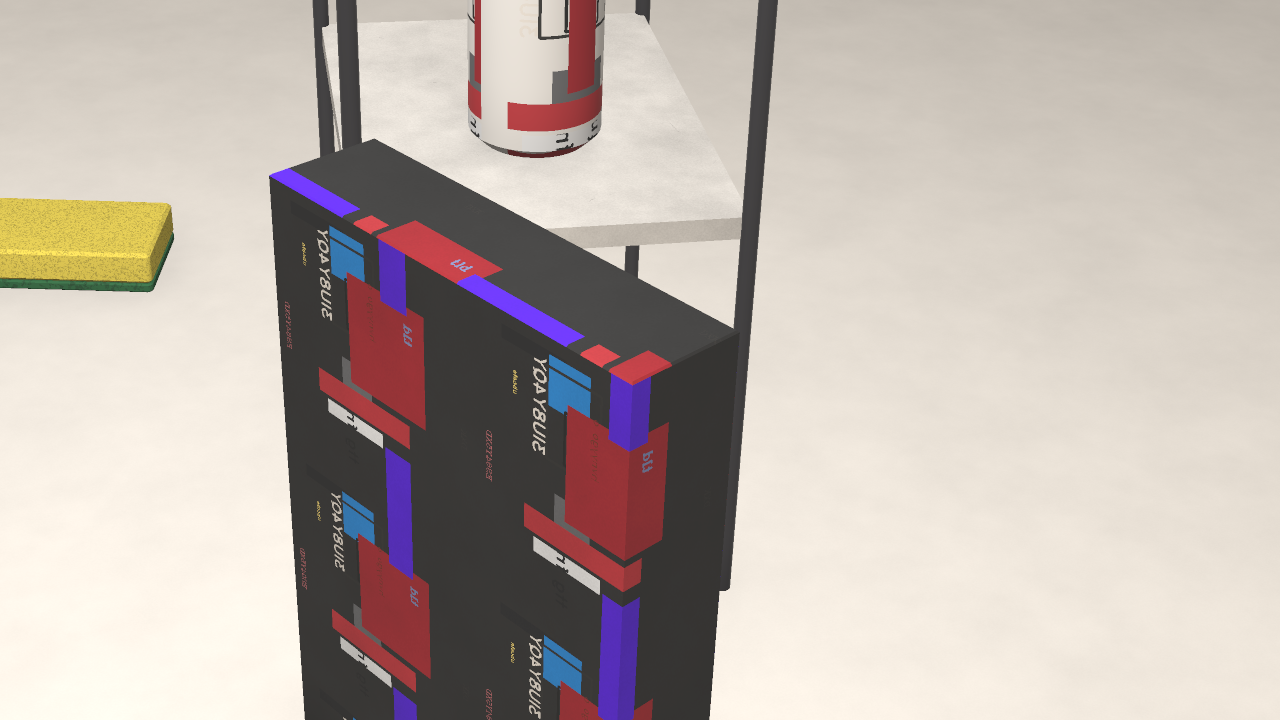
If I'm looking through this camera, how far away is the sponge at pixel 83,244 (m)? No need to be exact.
From the lens, the sponge at pixel 83,244 is about 1.20m away.
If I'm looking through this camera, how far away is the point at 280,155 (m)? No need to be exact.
From the lens, the point at 280,155 is about 1.38m away.
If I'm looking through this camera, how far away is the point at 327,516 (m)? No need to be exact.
From the lens, the point at 327,516 is about 0.80m away.
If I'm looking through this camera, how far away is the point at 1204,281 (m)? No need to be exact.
From the lens, the point at 1204,281 is about 1.27m away.
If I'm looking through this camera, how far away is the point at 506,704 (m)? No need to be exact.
From the lens, the point at 506,704 is about 0.75m away.
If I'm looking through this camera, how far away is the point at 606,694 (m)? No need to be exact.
From the lens, the point at 606,694 is about 0.69m away.
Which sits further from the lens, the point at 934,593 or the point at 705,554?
Comparing how far the point at 705,554 and the point at 934,593 are from the camera, the farther is the point at 934,593.
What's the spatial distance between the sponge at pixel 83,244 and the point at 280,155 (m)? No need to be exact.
The distance separating the sponge at pixel 83,244 and the point at 280,155 is roughly 0.21m.
